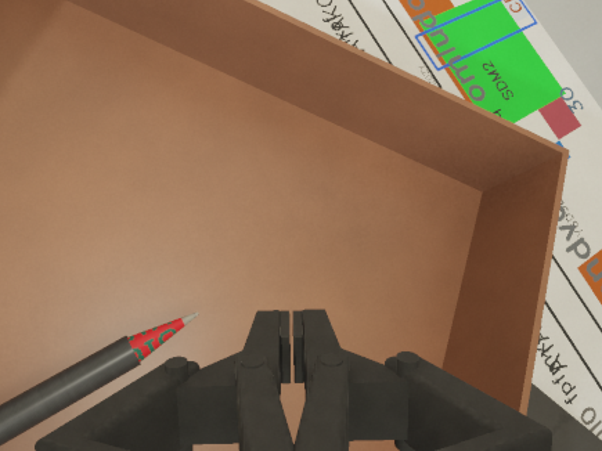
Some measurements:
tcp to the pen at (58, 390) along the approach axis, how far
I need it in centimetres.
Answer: 1.7 centimetres
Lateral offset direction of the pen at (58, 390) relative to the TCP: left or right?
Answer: Left
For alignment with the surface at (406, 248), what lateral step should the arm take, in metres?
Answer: Right: 0.047 metres
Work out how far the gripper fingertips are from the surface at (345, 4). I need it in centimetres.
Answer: 16.9 centimetres
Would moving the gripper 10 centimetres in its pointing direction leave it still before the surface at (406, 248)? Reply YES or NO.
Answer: NO
